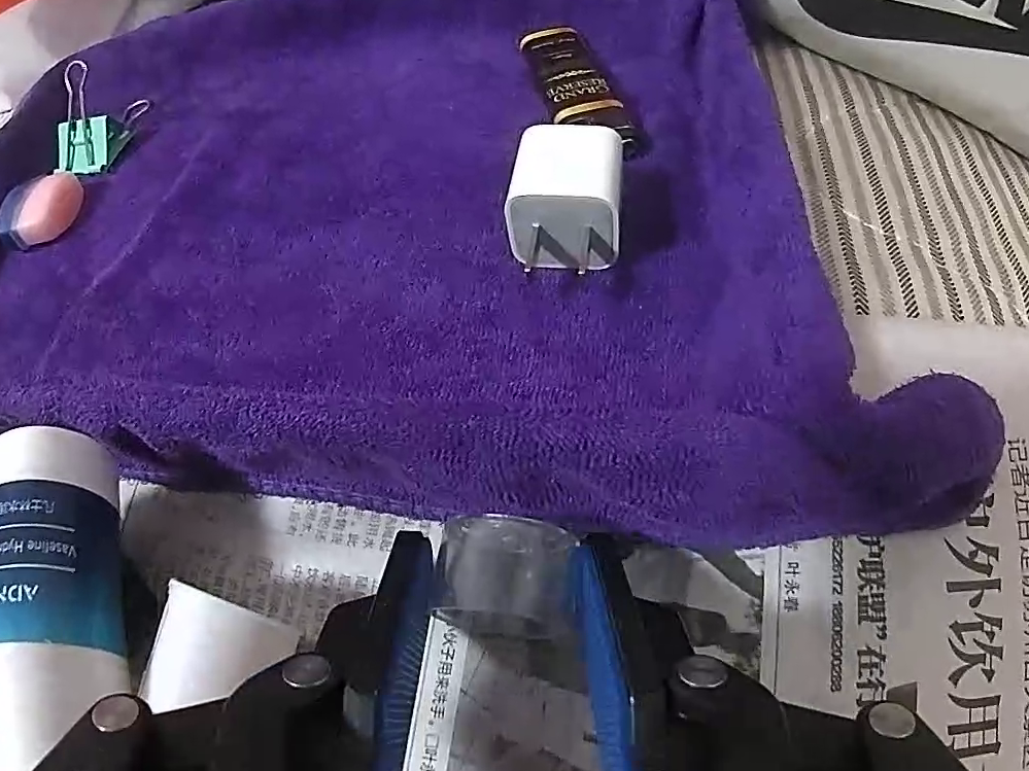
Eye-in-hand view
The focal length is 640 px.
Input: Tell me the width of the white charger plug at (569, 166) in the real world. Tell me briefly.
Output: It's about 2.6 centimeters across.
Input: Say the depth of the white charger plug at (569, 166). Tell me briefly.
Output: Roughly 14.7 centimeters from the viewpoint.
